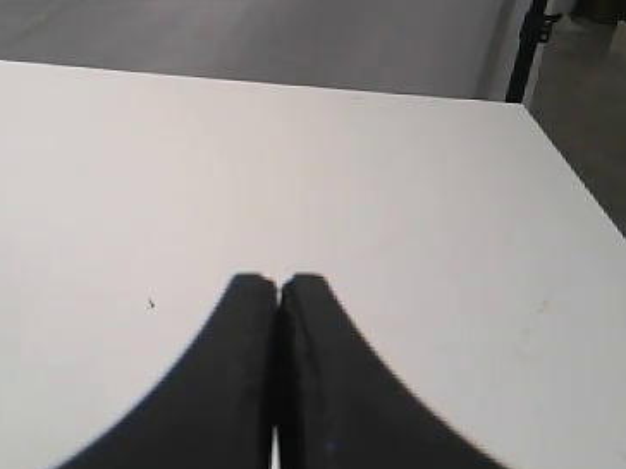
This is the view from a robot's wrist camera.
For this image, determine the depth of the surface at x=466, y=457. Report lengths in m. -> The camera is 0.075 meters from the surface at x=466, y=457.
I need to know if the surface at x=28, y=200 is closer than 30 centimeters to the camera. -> Nope
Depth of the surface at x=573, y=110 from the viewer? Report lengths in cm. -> Approximately 266.9 centimeters.
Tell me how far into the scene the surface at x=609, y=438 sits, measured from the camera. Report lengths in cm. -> Looks like 40.7 centimeters.
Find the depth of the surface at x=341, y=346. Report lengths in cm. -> Around 9.6 centimeters.
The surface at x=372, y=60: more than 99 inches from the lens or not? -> Nope
